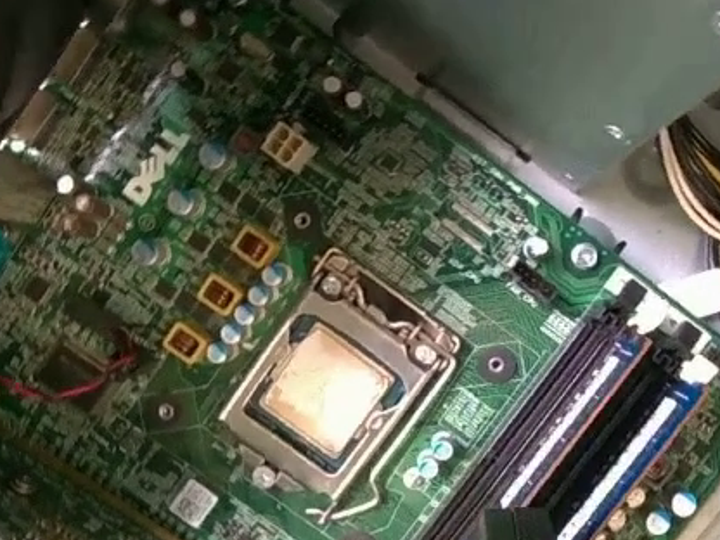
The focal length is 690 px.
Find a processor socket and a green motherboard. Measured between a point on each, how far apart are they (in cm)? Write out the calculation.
Processor socket: at (329, 400), depth ≈ 21.3 cm
Green motherboard: at (257, 203), depth ≈ 21.1 cm
Gap in the image plane ≈ 6.5 cm
Depth gap = 21.3 − 21.1 = 0.2 cm
Straight-line distance = √(gap in the image plane² + depth gap²) = √(6.5² + 0.2²) = 6.5 cm
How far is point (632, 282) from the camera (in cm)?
19.7
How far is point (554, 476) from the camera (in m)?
0.20
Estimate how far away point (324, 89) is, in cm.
19.6
